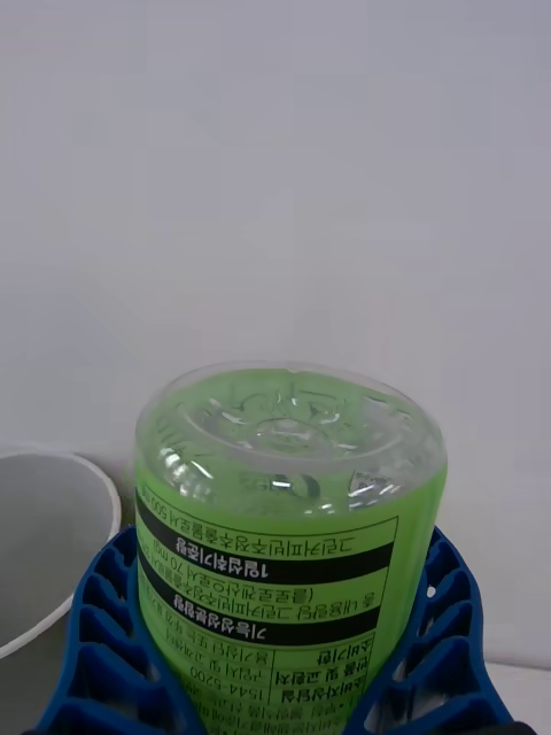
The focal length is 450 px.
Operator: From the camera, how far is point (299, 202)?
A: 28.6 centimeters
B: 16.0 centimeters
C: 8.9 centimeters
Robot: A
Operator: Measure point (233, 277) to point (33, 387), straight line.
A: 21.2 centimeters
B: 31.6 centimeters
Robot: A
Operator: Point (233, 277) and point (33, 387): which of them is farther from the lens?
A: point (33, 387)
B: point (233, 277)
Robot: A
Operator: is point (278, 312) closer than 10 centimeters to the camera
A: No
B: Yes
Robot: A
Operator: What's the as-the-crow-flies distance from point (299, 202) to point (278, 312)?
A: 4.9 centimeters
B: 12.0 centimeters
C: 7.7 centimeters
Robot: C
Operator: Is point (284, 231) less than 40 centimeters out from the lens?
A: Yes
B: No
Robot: A
